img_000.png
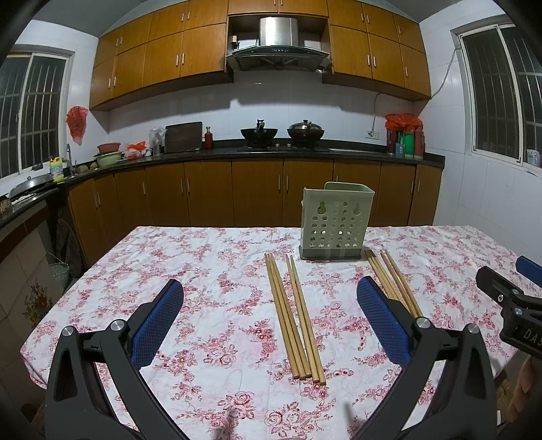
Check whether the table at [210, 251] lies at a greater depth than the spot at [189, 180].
no
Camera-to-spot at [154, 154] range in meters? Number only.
1.85
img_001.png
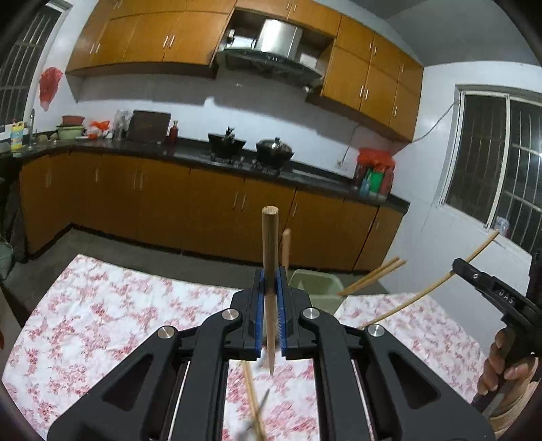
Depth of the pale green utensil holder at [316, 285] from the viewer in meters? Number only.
0.36
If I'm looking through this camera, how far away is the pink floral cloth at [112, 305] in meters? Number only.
0.29
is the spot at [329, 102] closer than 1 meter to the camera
no
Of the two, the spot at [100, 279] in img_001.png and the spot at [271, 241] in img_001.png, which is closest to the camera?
spot at [271, 241] in img_001.png
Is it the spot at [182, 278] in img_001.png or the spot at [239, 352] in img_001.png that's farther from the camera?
spot at [182, 278] in img_001.png
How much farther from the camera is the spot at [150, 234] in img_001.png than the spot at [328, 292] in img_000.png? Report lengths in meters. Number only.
1.09
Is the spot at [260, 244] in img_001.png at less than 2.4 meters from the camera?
yes
